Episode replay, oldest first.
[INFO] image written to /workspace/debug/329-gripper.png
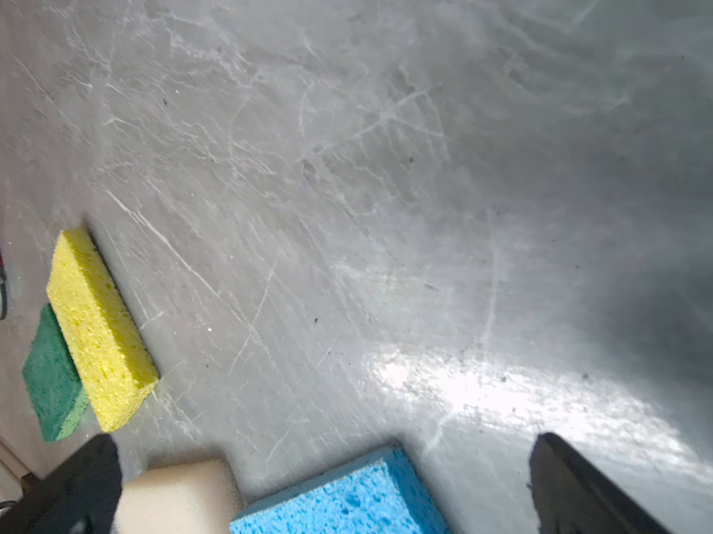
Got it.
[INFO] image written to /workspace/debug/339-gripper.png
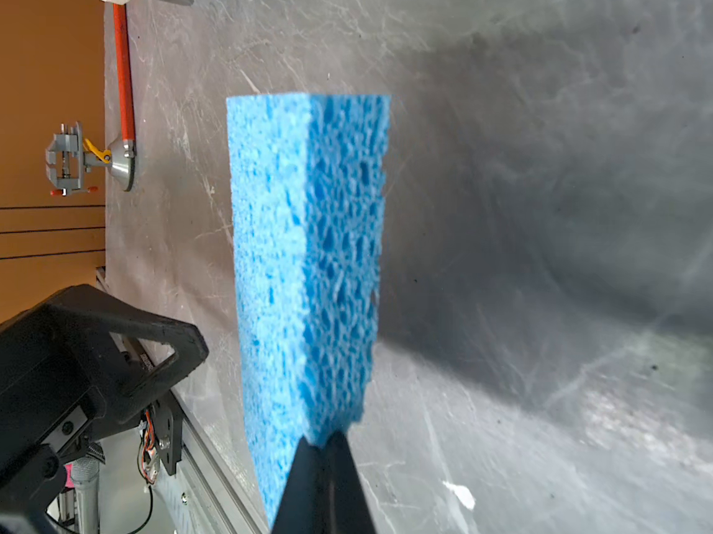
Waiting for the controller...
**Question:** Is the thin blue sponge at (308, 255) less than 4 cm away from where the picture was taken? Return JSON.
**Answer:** {"answer": false}

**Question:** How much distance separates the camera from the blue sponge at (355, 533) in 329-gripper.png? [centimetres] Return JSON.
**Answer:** {"answer_cm": 17.9}

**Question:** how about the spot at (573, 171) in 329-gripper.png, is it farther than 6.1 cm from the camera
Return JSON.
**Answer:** {"answer": true}

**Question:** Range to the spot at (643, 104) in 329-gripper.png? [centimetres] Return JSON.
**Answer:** {"answer_cm": 11.0}

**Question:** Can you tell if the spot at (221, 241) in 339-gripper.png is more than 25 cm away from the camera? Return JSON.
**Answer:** {"answer": true}

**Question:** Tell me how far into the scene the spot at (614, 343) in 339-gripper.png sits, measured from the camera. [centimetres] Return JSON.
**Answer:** {"answer_cm": 12.9}

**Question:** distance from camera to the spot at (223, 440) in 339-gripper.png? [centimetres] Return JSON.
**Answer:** {"answer_cm": 34.4}

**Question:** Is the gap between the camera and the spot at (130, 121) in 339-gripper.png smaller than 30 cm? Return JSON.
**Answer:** {"answer": false}

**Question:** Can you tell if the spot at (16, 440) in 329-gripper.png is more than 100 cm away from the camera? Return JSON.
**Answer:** {"answer": false}

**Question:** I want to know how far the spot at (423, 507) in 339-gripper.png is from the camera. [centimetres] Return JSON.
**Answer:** {"answer_cm": 19.1}

